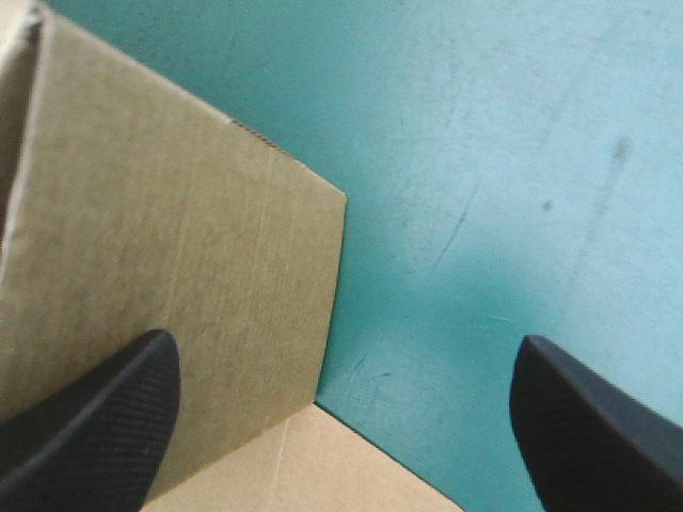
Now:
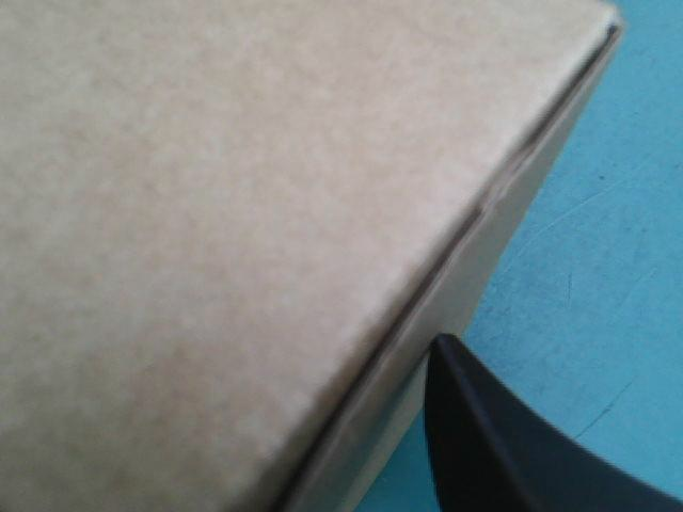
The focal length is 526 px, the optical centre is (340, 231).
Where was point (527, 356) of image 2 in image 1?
[385, 199]
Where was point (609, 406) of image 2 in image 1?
[463, 216]
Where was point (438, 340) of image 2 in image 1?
on the gripper
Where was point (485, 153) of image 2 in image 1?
out of view
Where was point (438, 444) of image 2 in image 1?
on the gripper
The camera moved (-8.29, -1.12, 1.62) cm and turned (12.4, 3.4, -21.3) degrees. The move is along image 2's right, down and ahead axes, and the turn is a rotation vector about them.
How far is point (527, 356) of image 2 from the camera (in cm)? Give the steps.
In image 1: (385, 199)
Lens distortion: small
With the camera's turn undone = (385, 199) rotated by (-12.4, -3.4, 21.3) degrees = (342, 324)
Disparity in x = 342 - 527 = -185 px
Pixels from centre = 342 - 340 = 2 px
Depth = (focal length * move right - pixels from centre * move ahead) / disparity = (526 * (-8.29) - 2 * 1.62) / (-185) = (-4360.54 - 3.24) / (-185) = -4363.78 / (-185) = 23.6 cm
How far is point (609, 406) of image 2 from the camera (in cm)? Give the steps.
In image 1: (463, 216)
Lens distortion: small
With the camera's turn undone = (463, 216) rotated by (-12.4, -3.4, 21.3) degrees = (410, 369)
Disparity in x = 410 - 609 = -199 px
Pixels from centre = 410 - 340 = 70 px
Depth = (focal length * move right - pixels from centre * move ahead) / disparity = (526 * (-8.29) - 70 * 1.62) / (-199) = (-4360.54 - 113.4) / (-199) = -4473.94 / (-199) = 22.5 cm
